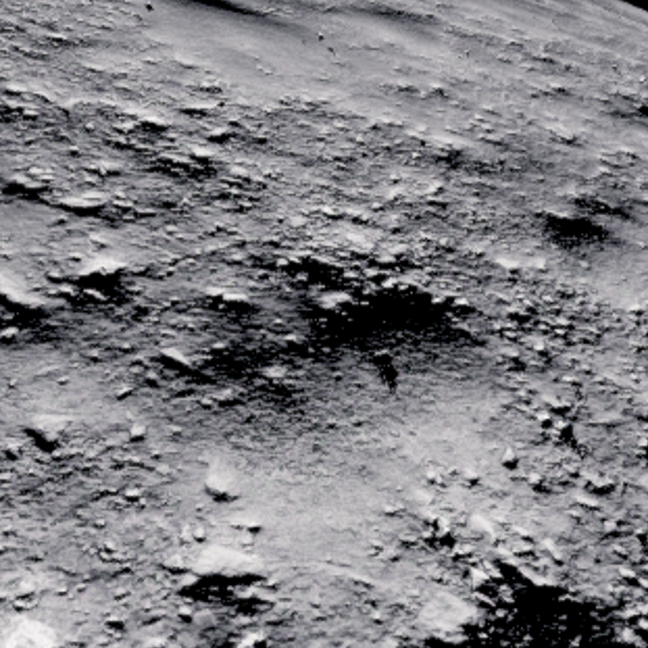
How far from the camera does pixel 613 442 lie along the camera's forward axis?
197 centimetres

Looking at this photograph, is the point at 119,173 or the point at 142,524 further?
the point at 119,173

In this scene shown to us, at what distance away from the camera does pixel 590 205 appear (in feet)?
10.7

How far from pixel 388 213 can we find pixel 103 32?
6.16 feet

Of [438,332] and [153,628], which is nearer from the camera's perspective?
[153,628]

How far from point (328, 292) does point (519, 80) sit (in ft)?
11.1

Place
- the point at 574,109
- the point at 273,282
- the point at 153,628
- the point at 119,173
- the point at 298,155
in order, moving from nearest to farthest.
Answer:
the point at 153,628 < the point at 273,282 < the point at 119,173 < the point at 298,155 < the point at 574,109

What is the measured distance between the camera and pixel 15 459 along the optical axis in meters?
1.39

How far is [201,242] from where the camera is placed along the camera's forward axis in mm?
2146

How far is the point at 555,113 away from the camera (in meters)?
4.32

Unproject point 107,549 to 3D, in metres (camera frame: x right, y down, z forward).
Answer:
(-0.42, 0.43, 1.31)

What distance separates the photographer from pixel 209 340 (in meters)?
1.82

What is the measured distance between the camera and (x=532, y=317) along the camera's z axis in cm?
235

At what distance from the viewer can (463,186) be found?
3038 millimetres

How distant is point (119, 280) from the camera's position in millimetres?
1898

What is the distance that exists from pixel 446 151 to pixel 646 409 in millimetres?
1676

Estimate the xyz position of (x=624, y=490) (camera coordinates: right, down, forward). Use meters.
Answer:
(0.79, 0.43, 1.84)

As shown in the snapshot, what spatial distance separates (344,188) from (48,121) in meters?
1.19

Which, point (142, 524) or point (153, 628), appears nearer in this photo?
point (153, 628)

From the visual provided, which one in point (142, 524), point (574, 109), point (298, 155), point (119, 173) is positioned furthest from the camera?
point (574, 109)

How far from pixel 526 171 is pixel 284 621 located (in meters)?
2.70

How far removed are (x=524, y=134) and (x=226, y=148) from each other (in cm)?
197

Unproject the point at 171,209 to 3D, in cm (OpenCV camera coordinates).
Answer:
(-53, -40, 224)
